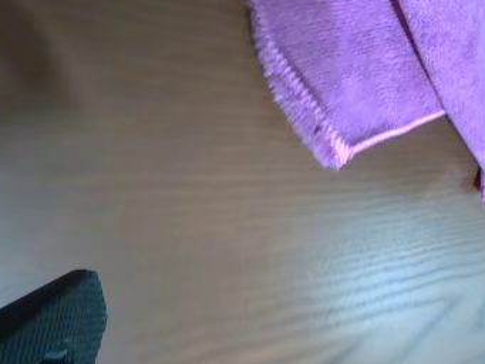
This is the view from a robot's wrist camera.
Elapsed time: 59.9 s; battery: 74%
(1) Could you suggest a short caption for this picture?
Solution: Fuzzy fabric on a wood-grain surface
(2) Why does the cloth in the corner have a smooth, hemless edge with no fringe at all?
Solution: It actually does have a fuzzy, fringed edge along one side.
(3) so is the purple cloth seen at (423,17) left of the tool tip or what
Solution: No.
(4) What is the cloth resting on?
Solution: The cloth is lying on a brown surface with a wood-like grain.
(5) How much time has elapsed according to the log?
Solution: The log gives an elapsed time of 59.9 s.
